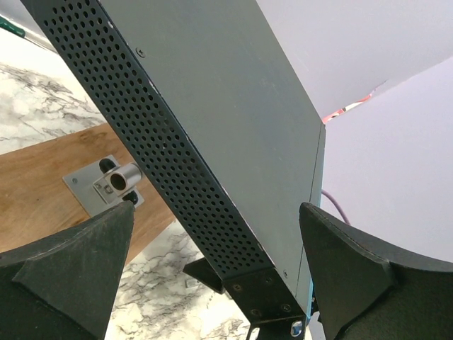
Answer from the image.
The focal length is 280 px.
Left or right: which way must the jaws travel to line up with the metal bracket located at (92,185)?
Left.
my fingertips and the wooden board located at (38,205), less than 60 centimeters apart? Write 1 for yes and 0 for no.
1
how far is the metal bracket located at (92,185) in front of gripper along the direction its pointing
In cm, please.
18.1 centimeters.
